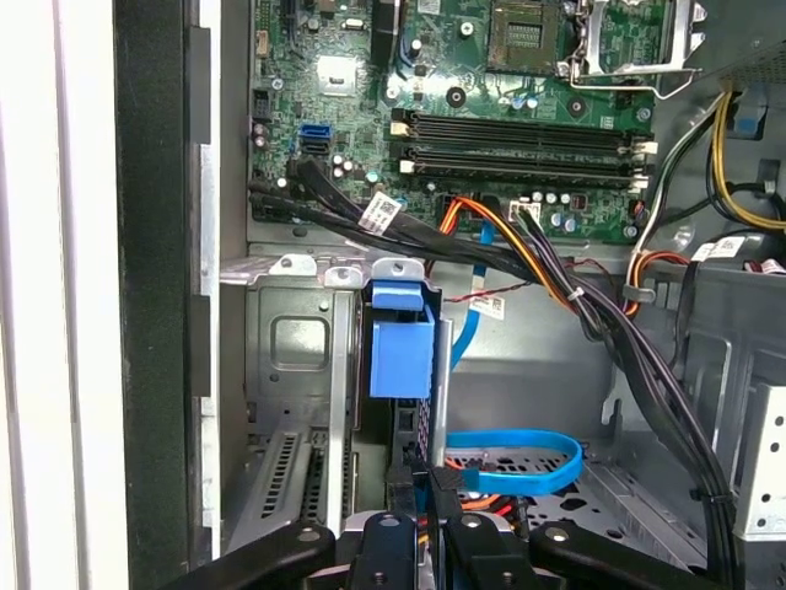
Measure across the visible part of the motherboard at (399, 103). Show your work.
Actual size ≈ 24.2 cm
Edges: (252, 90), (648, 127)
Size in pixels = √((648 - 252)² + (127 - 90)²) = 398 px
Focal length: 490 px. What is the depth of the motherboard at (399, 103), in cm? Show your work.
Distance = focal length × actual size / size in pixels = 490 × 24.2 / 398 = 29.8 cm
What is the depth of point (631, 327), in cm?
25.2
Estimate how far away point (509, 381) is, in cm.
33.9
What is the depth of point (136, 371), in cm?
14.3
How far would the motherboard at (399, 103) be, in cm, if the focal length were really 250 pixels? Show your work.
Distance = focal length × actual size / size in pixels = 250 × 24.2 / 398 = 15.2 cm
